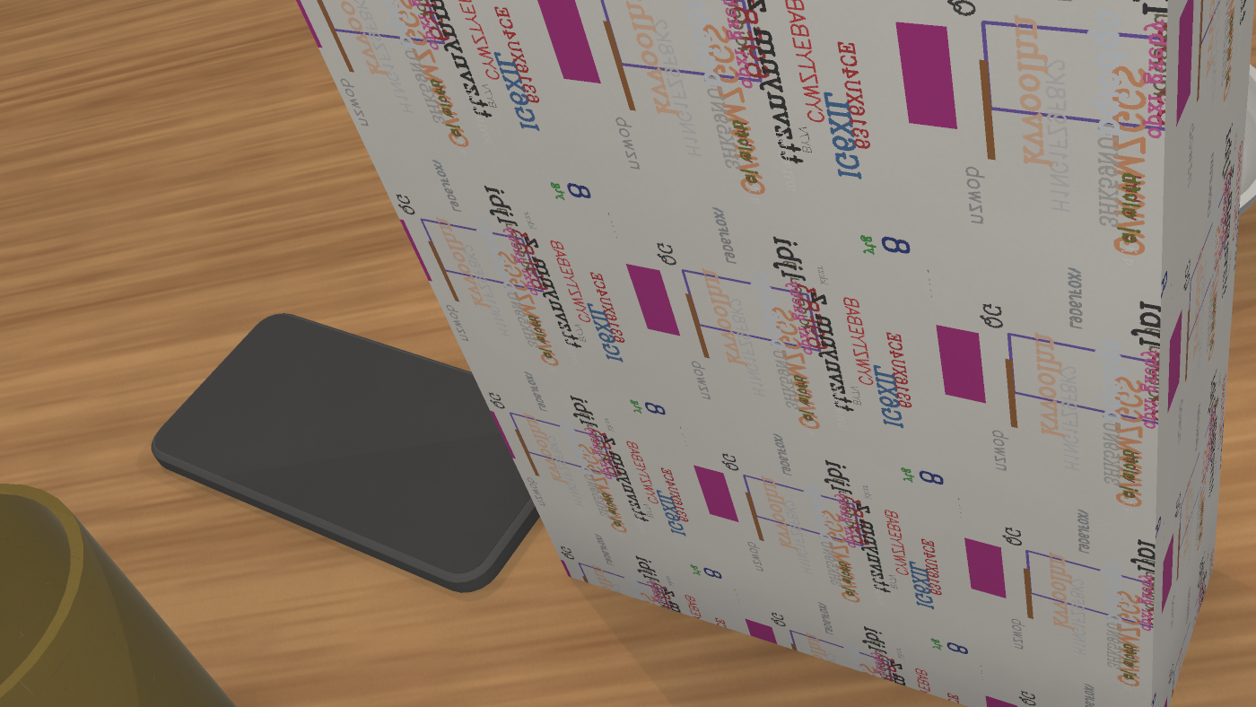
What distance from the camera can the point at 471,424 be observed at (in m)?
0.443

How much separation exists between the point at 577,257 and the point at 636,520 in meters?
0.094

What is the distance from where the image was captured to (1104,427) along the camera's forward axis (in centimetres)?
25.2

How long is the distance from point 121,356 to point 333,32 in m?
0.284

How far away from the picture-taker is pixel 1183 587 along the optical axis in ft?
1.040

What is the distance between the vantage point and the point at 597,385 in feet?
1.057

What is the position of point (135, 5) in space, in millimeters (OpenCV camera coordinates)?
(-238, -168, 702)

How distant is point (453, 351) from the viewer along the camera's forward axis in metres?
0.480

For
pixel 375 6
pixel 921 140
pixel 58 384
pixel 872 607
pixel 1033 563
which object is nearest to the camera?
pixel 921 140

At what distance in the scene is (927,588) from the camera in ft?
1.044

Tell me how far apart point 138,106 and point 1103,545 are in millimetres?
493

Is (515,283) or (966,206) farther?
(515,283)

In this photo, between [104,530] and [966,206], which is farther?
[104,530]

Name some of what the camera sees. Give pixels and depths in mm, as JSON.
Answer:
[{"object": "phone", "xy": [357, 449], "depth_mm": 448}]

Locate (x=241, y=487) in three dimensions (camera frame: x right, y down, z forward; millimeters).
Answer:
(-119, 41, 449)

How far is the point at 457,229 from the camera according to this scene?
30.3 cm

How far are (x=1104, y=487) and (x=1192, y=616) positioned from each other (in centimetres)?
9.9

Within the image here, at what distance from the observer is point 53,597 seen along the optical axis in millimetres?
368
